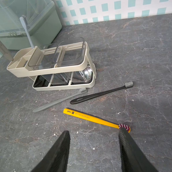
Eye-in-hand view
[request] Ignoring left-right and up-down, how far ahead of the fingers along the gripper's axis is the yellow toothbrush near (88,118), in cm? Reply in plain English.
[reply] Along the gripper's pointing direction, the yellow toothbrush near (88,118) lies ahead of the fingertips by 12 centimeters.
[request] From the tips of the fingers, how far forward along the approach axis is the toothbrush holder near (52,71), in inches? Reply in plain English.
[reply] The forward offset of the toothbrush holder near (52,71) from the gripper's fingertips along the gripper's axis is 7 inches.
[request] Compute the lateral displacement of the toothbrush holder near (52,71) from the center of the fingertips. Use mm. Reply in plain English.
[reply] To line the gripper up with the toothbrush holder near (52,71), it needs to move 106 millimeters left.
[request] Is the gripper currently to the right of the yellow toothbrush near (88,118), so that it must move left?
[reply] Yes
